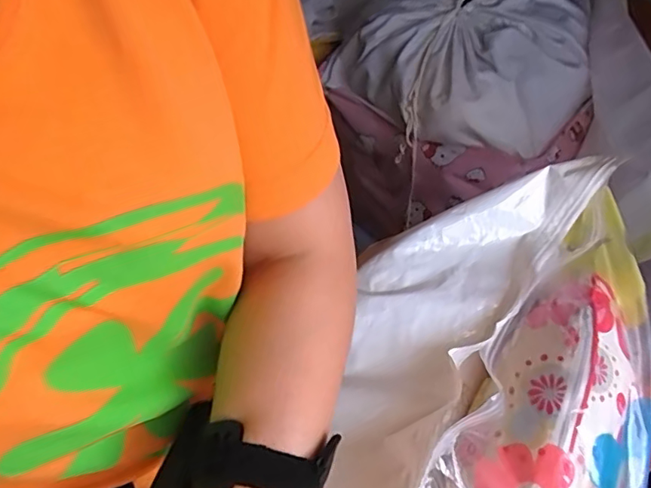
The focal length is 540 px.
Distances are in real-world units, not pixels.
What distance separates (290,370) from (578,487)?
28.7 centimetres

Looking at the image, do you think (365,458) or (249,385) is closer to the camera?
(249,385)

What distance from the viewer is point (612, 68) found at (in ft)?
2.761

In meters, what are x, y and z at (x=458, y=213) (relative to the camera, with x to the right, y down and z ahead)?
(0.136, -0.030, 0.548)

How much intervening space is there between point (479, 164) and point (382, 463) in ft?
2.135

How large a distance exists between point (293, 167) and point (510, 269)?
1.081ft

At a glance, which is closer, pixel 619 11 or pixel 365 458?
pixel 365 458

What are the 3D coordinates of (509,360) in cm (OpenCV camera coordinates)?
(17.5, 11.1, 49.9)

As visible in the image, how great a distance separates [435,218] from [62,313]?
1.318 ft

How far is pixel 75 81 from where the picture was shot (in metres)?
0.189

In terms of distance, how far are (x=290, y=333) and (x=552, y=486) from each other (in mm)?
270

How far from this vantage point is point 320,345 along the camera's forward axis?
0.998ft

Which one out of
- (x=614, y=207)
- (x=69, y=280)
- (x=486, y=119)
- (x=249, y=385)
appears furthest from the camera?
(x=486, y=119)

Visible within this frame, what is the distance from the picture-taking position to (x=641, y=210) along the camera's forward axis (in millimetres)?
719

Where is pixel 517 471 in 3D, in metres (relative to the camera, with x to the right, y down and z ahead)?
(0.157, 0.186, 0.423)

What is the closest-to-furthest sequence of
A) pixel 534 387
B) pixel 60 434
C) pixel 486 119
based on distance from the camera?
pixel 60 434
pixel 534 387
pixel 486 119

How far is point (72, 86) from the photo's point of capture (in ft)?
0.620

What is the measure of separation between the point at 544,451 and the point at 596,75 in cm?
68.0

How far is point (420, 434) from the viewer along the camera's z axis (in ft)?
1.335

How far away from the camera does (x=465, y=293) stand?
0.517 meters

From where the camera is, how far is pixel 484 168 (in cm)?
93.4

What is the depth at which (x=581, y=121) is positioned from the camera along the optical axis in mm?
931

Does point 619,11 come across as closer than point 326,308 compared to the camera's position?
No
